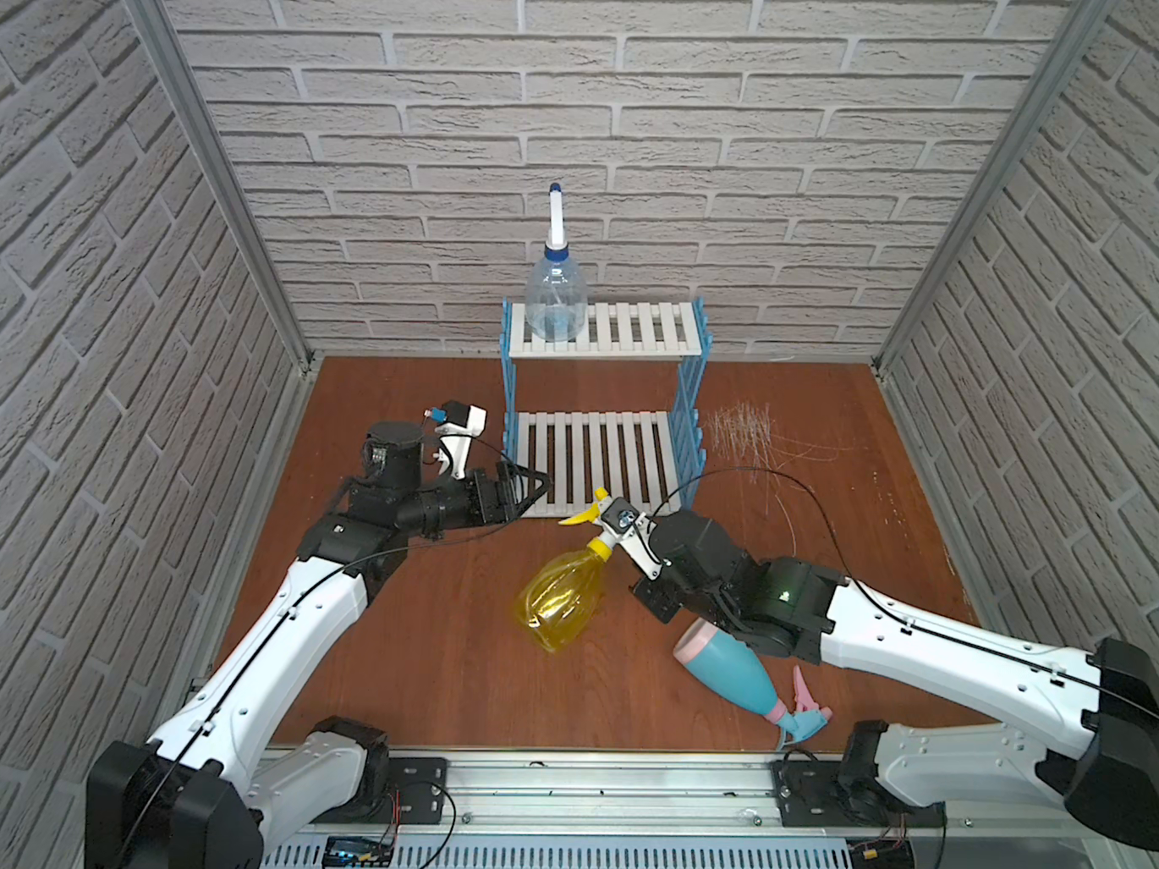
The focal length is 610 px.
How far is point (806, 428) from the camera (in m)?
1.128
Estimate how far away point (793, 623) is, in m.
0.523
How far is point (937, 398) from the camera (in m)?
1.112
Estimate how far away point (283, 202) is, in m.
1.007
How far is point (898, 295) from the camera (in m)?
1.155
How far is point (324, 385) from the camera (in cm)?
119.1
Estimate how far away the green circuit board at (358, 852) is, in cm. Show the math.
Edge pixels: (323, 852), (392, 852)
Actual size: about 8.6 cm
Size in the image = 392 - 323 = 69 px
Distance from the camera = focal length * actual size / size in the image = 610 * 8.6 / 69 = 76.0 cm
